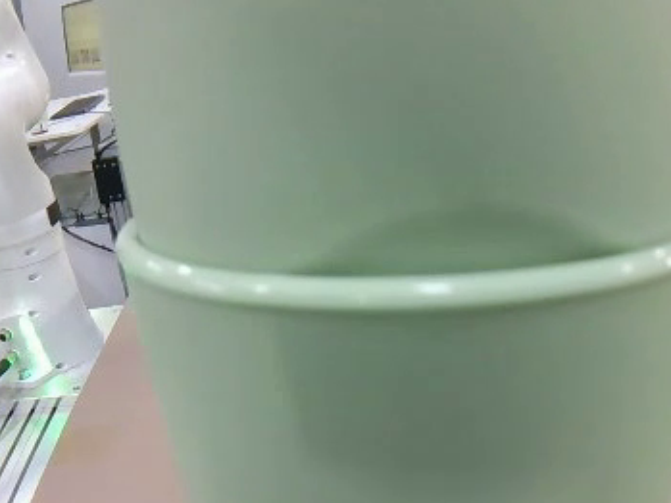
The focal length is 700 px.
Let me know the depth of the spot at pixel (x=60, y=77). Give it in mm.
3310 millimeters

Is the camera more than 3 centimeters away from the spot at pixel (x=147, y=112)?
yes

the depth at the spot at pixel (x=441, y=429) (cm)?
6.1 centimeters

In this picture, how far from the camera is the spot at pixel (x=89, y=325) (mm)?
858 millimeters

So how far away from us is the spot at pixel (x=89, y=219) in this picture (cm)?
247.3 centimeters

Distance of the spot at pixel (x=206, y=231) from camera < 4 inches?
yes

